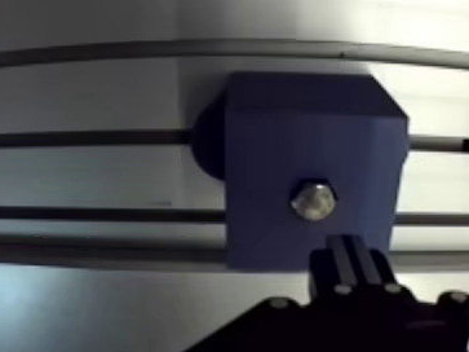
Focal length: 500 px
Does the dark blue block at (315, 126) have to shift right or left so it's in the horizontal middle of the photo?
Left

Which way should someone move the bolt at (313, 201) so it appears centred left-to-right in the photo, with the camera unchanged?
Left

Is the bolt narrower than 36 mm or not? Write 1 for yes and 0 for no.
1

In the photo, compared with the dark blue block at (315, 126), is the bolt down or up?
Down

